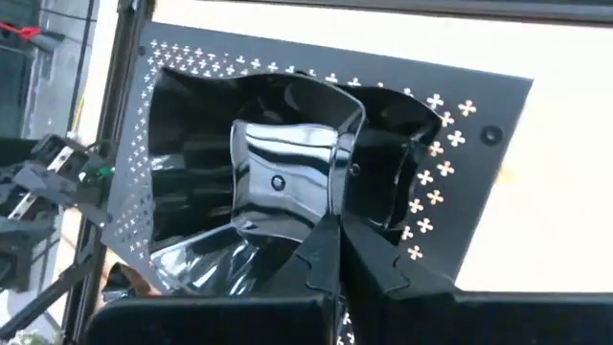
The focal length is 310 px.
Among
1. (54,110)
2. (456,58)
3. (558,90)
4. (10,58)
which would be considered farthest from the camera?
(10,58)

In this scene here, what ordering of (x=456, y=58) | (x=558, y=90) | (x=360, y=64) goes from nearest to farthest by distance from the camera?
1. (x=360, y=64)
2. (x=558, y=90)
3. (x=456, y=58)

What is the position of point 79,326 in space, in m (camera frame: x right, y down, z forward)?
(-0.470, 0.310, 0.619)

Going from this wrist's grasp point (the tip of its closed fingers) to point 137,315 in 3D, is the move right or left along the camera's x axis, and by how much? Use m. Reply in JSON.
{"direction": "left", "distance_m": 0.030}

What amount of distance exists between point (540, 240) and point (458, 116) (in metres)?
0.18

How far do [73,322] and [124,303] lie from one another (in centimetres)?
81.6

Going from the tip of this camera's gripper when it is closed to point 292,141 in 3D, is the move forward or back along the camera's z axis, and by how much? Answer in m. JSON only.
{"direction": "forward", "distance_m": 0.023}

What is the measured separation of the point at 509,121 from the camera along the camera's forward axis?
5.78 inches

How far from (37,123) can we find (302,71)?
3.48 m

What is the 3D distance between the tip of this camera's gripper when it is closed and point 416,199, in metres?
0.07

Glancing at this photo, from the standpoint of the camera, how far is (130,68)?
0.55 meters

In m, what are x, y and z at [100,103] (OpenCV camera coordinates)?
(-0.421, -0.139, 0.609)

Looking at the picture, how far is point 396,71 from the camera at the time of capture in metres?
0.17

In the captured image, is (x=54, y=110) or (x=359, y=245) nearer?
(x=359, y=245)

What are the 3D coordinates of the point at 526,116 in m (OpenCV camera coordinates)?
(0.187, -0.049, 0.269)

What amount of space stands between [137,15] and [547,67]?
608 millimetres

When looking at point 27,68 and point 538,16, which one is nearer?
point 538,16

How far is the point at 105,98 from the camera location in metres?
0.58

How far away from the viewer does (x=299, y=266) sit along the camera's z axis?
0.07 meters

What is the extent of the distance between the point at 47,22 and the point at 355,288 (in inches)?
145.40

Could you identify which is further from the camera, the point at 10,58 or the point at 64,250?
the point at 10,58

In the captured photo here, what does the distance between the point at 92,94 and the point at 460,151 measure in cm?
71.5

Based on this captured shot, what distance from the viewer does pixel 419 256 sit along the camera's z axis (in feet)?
0.55

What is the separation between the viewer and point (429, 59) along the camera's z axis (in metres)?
0.31

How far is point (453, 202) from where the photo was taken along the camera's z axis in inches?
6.24

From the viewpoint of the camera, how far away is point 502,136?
14.8 centimetres

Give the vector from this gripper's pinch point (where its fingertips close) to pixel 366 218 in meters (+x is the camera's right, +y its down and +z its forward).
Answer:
(0.016, 0.004, 0.043)
